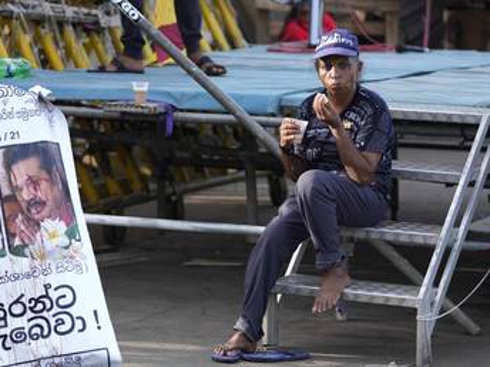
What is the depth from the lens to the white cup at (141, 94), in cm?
1324.5
